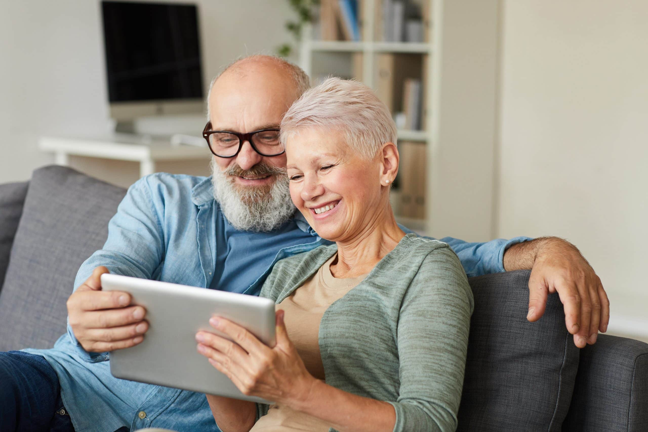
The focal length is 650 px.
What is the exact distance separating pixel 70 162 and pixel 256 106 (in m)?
2.21

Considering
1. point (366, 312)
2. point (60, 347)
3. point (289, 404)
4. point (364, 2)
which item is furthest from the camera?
point (364, 2)

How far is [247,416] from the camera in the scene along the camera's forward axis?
126cm

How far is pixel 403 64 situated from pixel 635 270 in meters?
1.60

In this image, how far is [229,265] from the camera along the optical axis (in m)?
1.56

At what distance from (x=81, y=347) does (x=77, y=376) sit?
0.29 metres

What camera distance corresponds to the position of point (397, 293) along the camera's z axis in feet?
3.66

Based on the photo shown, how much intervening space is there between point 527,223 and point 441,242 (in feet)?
6.54

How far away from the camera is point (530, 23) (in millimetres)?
3000

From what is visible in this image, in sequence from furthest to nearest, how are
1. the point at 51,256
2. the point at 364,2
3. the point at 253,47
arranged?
1. the point at 253,47
2. the point at 364,2
3. the point at 51,256

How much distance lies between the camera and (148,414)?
1406mm

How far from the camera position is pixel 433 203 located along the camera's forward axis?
3.17 m

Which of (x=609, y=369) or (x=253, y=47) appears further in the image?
(x=253, y=47)

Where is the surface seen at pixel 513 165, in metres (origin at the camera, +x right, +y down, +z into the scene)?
(0.90, -0.24, 3.11)

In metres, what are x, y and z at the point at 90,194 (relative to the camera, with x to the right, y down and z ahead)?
(-0.68, -0.06, 1.90)

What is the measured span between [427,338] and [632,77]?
2.17 meters

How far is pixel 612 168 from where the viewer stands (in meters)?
2.79

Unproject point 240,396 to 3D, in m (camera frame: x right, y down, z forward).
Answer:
(-0.13, 0.28, 1.01)

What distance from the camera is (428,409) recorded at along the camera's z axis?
96cm

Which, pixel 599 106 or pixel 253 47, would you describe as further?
pixel 253 47

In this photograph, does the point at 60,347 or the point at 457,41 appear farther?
the point at 457,41

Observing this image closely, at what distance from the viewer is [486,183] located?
10.3 ft

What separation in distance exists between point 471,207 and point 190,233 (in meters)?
1.91
